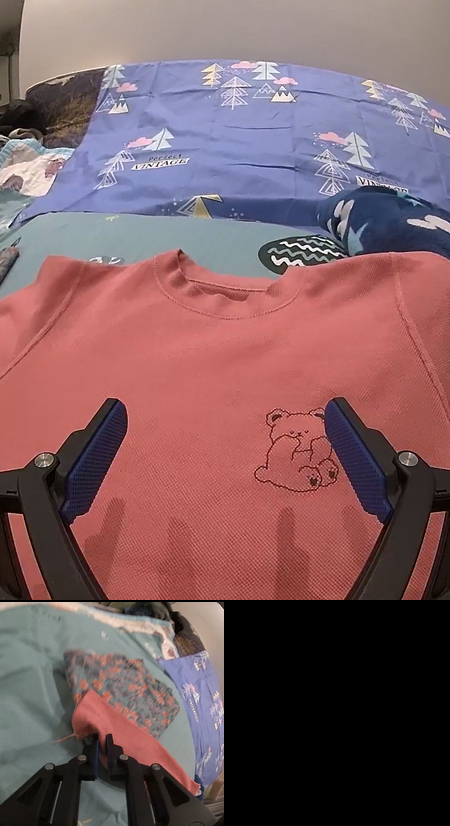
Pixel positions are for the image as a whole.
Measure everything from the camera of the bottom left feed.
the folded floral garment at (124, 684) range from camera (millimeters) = 223
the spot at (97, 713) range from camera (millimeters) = 128
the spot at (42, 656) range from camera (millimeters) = 129
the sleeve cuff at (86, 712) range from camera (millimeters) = 117
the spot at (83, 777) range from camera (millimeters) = 62
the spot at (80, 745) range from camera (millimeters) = 129
